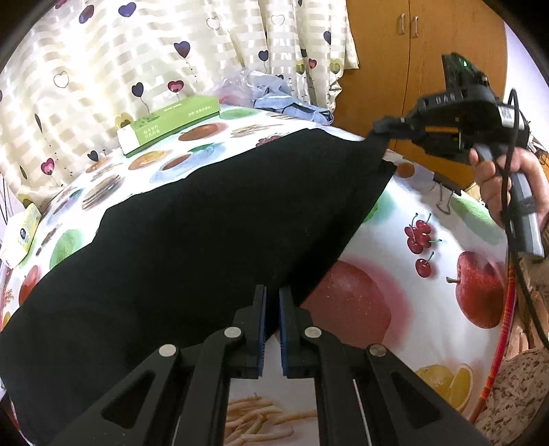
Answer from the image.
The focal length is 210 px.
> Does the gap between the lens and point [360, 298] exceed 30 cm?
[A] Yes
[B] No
[B] No
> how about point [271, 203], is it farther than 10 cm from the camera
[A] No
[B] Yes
[B] Yes
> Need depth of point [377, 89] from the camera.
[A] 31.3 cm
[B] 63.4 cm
[B] 63.4 cm
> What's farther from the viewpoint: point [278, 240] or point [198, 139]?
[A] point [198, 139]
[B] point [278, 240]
[A] point [198, 139]
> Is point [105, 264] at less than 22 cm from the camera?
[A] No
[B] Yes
[B] Yes
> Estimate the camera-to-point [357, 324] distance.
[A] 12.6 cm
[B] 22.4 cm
[A] 12.6 cm
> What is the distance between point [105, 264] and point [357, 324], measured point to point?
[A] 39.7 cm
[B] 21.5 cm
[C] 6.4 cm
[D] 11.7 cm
[B] 21.5 cm
